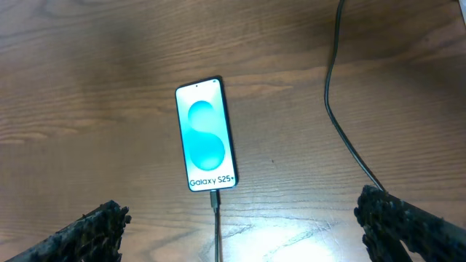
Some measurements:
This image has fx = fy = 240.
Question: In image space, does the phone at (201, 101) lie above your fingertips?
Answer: Yes.

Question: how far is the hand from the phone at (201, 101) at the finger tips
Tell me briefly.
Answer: approx 265 millimetres

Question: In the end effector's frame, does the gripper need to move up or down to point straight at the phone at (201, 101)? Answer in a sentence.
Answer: You'd move down.

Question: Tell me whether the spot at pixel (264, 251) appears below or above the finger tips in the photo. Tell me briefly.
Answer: The spot at pixel (264, 251) appears below the finger tips in the photo.

